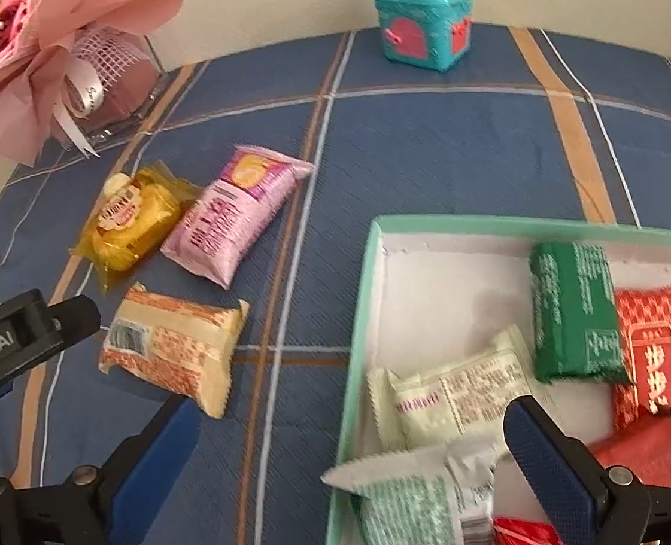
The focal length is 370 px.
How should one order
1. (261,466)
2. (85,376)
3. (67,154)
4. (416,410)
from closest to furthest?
1. (416,410)
2. (261,466)
3. (85,376)
4. (67,154)

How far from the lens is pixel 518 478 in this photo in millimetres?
140

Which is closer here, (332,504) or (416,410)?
(332,504)

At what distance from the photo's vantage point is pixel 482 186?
226mm

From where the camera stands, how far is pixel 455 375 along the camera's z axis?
156mm

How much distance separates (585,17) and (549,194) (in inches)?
12.66

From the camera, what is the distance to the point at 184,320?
19.4 centimetres

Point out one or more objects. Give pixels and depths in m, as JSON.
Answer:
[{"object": "blue plaid tablecloth", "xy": [462, 154], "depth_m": 0.243}]

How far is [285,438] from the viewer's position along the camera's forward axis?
0.581 feet

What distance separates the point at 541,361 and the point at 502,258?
6.8 centimetres

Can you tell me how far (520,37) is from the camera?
1.059 ft

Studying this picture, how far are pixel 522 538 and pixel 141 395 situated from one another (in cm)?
22.4

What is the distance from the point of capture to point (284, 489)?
163 millimetres

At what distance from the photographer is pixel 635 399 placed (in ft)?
0.426

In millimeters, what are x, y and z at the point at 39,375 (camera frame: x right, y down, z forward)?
(-256, 85, 232)

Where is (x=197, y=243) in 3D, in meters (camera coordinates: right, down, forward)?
(-0.086, -0.019, 0.218)

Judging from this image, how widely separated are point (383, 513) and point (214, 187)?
8.12 inches

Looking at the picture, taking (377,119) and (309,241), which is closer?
(309,241)
